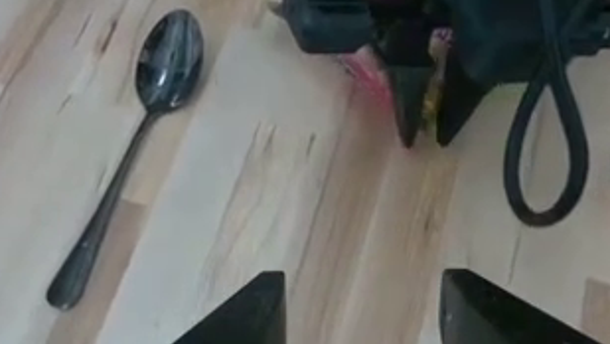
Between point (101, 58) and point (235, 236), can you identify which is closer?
point (235, 236)

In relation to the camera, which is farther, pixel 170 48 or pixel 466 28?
pixel 170 48

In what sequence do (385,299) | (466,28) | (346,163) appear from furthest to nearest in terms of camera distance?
(346,163), (385,299), (466,28)

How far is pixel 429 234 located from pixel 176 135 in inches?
6.83

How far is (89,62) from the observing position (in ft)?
1.464

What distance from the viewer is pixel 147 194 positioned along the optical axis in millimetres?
402

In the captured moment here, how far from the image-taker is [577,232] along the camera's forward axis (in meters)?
0.384

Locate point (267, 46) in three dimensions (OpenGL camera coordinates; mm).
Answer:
(-26, 87, -449)

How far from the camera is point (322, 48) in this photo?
0.312 metres

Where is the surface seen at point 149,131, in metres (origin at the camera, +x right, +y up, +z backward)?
(-0.102, 0.026, -0.421)

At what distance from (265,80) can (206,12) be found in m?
0.073

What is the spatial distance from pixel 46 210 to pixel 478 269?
0.874 feet

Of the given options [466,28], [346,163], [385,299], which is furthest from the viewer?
[346,163]

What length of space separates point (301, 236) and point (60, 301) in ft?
0.477

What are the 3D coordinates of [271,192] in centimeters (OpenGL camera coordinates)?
(-2.1, -1.3, -40.0)

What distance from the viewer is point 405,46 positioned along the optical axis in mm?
332

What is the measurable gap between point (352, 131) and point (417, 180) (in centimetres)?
5.4

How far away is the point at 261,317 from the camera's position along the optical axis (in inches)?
3.29

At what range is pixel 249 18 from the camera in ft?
1.511

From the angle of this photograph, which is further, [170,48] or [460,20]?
[170,48]

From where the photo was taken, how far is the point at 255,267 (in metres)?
0.379

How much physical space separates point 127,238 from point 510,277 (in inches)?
9.06

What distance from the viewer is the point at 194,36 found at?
41.9 cm
